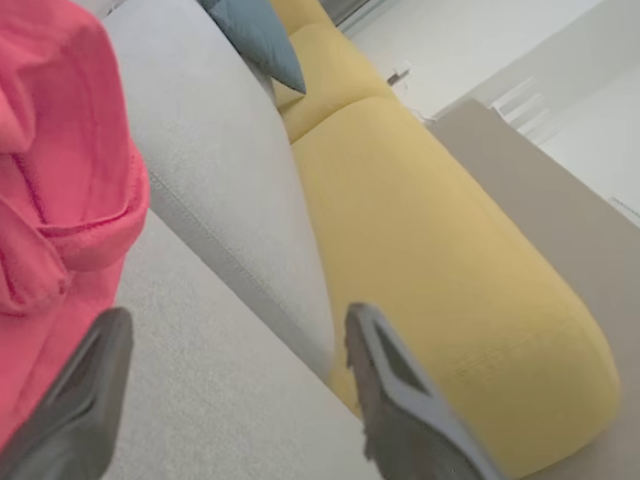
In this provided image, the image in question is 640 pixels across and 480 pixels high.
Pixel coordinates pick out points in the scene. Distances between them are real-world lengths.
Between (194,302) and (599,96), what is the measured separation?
2.018 metres

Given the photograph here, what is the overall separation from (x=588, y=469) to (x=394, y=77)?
1.910 m

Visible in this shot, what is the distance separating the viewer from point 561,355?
78.0 cm

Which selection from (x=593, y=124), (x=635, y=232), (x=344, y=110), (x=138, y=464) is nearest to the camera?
(x=138, y=464)

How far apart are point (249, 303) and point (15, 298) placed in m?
0.553

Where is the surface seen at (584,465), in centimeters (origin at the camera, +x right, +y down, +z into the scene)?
(42.0, 36.2, 89.9)

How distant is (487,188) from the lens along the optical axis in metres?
1.562

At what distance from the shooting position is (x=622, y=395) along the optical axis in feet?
3.131

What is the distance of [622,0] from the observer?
6.306 feet

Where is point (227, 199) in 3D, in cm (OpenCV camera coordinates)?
(-12.2, -5.3, 70.8)

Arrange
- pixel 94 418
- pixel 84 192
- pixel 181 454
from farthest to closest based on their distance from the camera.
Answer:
pixel 181 454 → pixel 84 192 → pixel 94 418

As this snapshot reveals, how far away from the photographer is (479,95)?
2.008 metres

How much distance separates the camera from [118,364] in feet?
0.286

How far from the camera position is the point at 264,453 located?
35.8 centimetres

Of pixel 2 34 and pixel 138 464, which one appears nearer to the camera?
pixel 2 34

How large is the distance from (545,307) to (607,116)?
4.535 feet

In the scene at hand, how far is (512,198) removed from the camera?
1.474m

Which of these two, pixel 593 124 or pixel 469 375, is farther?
pixel 593 124

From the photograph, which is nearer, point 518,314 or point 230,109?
point 518,314

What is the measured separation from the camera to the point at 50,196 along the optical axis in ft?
0.599

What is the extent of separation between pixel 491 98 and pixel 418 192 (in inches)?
40.80

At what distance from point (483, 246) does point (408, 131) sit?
1.839ft

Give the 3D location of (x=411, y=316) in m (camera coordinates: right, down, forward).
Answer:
(0.142, 0.122, 0.875)
